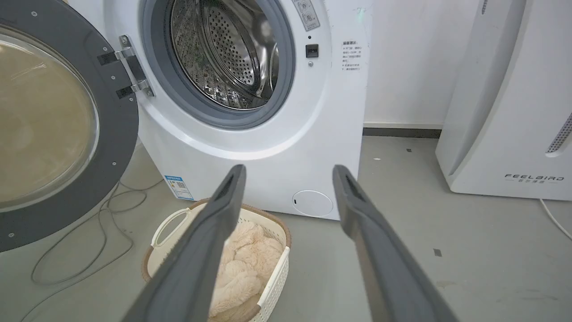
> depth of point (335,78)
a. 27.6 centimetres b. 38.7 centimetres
b
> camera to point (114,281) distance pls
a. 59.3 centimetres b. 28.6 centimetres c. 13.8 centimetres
a
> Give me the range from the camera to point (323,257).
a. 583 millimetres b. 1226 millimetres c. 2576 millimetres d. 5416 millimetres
a
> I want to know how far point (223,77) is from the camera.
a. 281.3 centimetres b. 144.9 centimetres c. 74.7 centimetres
c
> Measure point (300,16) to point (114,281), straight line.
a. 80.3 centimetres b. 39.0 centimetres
a
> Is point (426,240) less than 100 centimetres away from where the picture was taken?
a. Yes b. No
a
